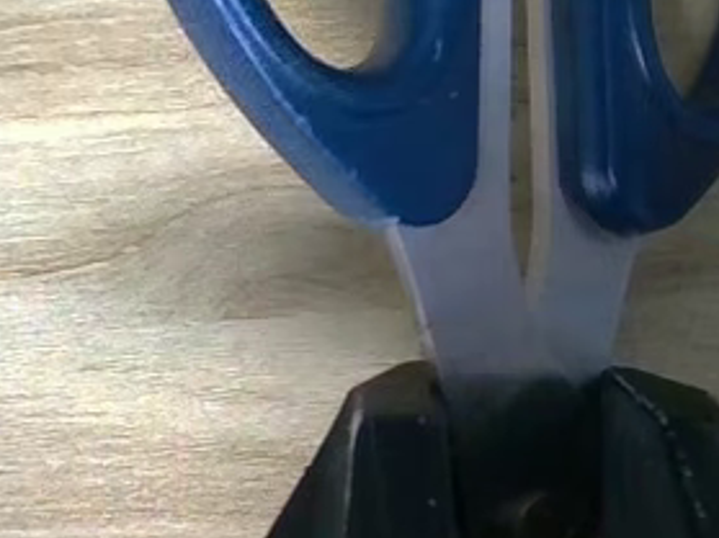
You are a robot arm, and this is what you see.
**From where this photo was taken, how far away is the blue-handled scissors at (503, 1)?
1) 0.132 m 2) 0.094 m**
2

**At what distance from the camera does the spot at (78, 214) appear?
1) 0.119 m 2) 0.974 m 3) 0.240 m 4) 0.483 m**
1

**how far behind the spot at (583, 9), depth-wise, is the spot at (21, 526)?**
0.021 m

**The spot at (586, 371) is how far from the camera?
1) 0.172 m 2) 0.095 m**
2

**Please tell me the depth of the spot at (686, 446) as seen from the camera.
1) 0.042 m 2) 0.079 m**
2

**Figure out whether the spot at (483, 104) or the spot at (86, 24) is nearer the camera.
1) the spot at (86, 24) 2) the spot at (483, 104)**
2

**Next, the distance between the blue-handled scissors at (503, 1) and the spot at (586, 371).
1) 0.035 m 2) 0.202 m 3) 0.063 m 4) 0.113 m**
1

